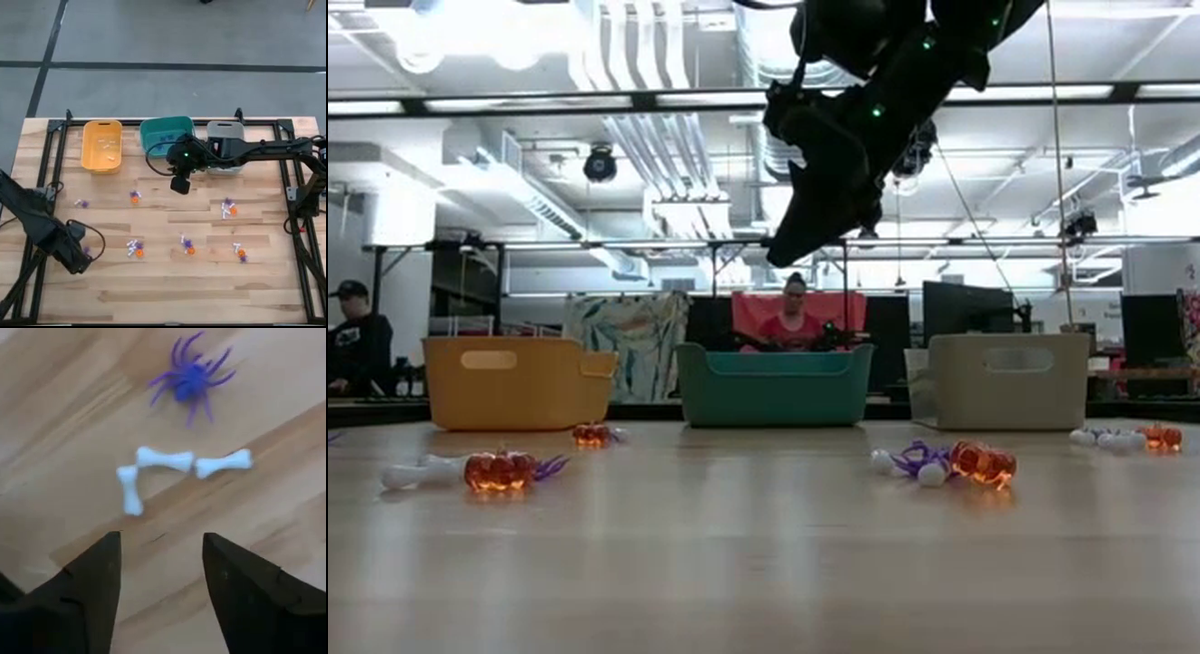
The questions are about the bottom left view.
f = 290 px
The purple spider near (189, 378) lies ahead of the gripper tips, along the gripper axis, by 3.0 cm.
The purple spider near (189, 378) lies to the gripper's right.
